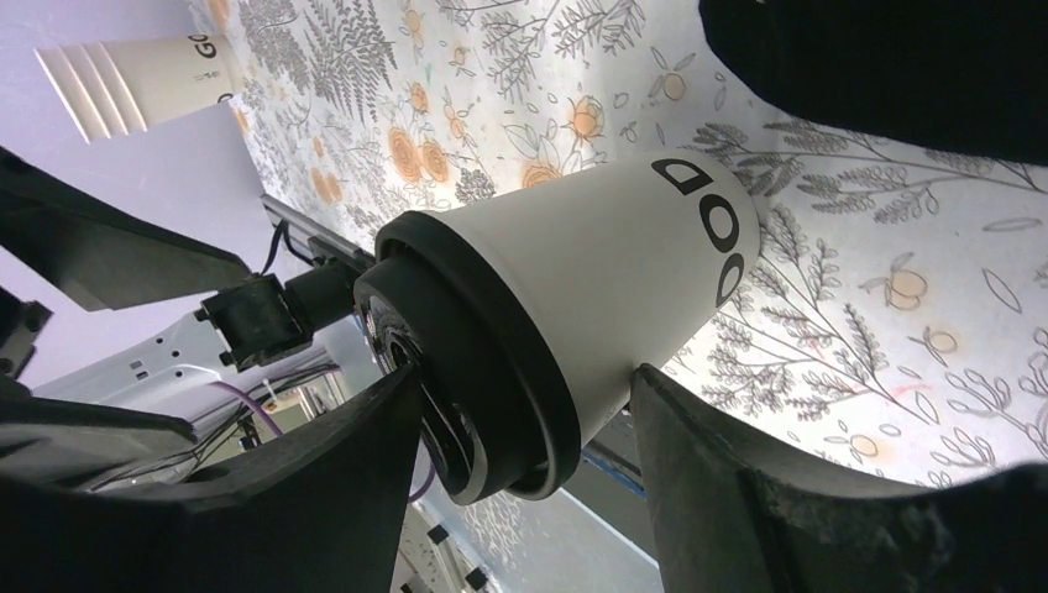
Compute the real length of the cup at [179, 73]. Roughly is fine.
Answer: I'd guess 106 mm.
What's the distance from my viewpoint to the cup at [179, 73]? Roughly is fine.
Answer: Somewhere near 540 mm.
